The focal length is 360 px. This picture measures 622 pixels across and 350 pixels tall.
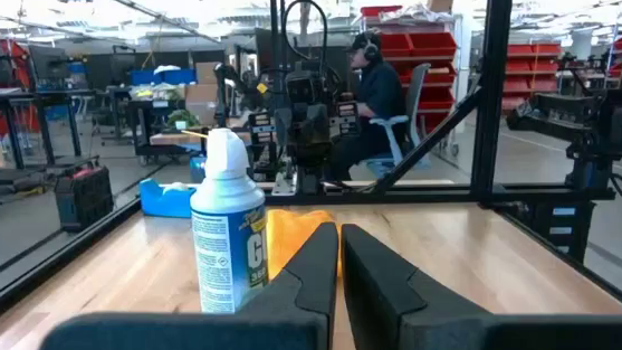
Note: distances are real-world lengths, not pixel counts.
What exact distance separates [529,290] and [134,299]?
0.502 metres

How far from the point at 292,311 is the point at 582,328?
0.038 metres

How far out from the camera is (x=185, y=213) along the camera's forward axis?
28.52 inches

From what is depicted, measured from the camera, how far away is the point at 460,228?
0.650 m

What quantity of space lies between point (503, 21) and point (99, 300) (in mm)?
800

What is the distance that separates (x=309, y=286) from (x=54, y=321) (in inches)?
18.81

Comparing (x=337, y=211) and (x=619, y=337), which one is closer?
(x=619, y=337)

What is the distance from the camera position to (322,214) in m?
0.659

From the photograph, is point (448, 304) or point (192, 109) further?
point (192, 109)

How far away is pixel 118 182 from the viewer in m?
3.648

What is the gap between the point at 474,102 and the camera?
28.42 inches

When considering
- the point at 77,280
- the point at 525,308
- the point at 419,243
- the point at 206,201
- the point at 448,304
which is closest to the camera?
the point at 448,304

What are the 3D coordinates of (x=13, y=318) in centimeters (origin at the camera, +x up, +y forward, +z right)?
(-16.9, 41.9, -35.0)

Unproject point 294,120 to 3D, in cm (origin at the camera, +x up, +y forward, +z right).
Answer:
(9.2, 61.2, -2.8)

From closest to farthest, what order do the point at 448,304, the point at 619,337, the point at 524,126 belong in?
the point at 619,337 < the point at 448,304 < the point at 524,126

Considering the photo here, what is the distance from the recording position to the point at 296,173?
2.682ft

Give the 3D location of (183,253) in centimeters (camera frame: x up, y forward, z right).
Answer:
(-12.5, 57.6, -20.4)

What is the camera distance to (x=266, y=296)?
6.3 centimetres

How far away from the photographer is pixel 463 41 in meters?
4.245

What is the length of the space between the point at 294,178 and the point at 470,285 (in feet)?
1.466

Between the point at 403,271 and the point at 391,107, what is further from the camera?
the point at 391,107

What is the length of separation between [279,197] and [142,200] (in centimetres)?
28.3

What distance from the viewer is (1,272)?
2276 mm
